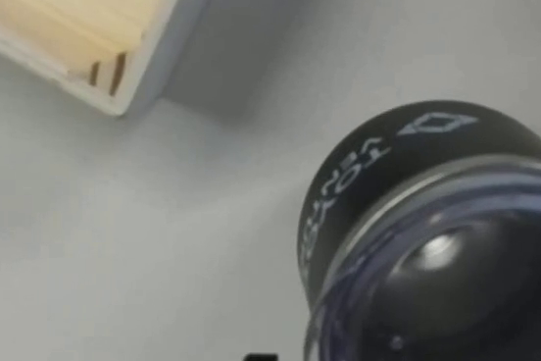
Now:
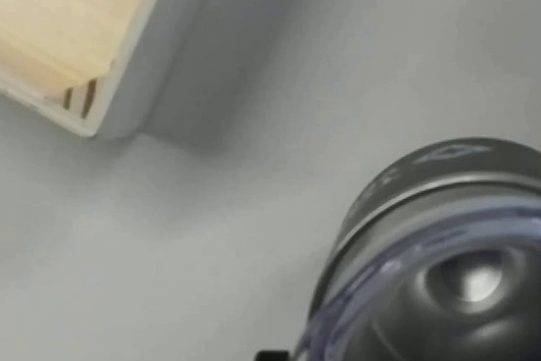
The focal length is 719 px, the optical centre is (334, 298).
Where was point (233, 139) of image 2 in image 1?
[258, 106]
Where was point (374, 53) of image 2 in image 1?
[412, 15]
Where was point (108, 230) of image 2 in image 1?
[123, 200]
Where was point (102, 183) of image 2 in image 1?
[117, 151]
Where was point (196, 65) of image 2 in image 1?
[220, 24]
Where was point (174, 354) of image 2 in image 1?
[193, 328]
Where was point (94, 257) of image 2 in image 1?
[109, 228]
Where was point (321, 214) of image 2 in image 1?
hidden
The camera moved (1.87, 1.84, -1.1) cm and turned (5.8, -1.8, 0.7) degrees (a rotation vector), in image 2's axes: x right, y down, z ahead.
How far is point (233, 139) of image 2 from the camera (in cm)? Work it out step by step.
Match in image 1: (258, 106)
Lens distortion: small
Without the rotation = (258, 106) rotated by (-5.8, 1.8, -0.7) degrees = (280, 183)
Disparity in x = 280 − 233 = 47 px
Pixels from centre = 280 − 334 = -54 px
Depth = (focal length × move right − pixels from centre × move ahead) ÷ disparity = (719 × 1.87 − (-54) × (-1.1)) ÷ 47 = (1344.53 − 59.4) ÷ 47 = 1285.13 ÷ 47 = 27.3 cm
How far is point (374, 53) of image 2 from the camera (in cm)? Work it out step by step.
Match in image 1: (412, 15)
Lens distortion: small
Without the rotation = (412, 15) rotated by (-5.8, 1.8, -0.7) degrees = (429, 94)
Disparity in x = 429 − 374 = 55 px
Pixels from centre = 429 − 334 = 95 px
Depth = (focal length × move right − pixels from centre × move ahead) ÷ disparity = (719 × 1.87 − 95 × (-1.1)) ÷ 55 = (1344.53 − (-104.5)) ÷ 55 = 1449.03 ÷ 55 = 26.3 cm
